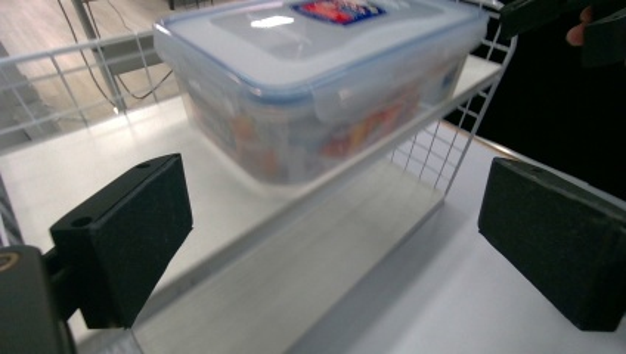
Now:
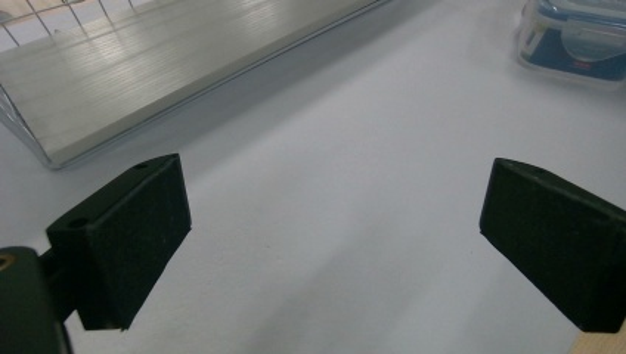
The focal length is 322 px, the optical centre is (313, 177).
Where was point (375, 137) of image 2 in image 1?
out of view
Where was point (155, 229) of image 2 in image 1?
on the gripper
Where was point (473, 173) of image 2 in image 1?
out of view
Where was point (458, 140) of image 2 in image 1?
out of view
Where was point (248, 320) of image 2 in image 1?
out of view
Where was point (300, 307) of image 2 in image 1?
out of view
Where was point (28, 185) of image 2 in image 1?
out of view
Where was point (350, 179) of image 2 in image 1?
out of view
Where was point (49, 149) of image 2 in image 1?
out of view
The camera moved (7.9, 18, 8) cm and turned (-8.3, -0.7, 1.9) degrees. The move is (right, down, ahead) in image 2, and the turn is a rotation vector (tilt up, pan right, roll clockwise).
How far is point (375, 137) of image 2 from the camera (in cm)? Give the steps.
Match in image 1: out of view, so can't triangulate
Depth ≈ 22.5 cm
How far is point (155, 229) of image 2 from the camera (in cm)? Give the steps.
Match in image 1: it moves with the camera, so can't triangulate
Depth ≈ 7.9 cm
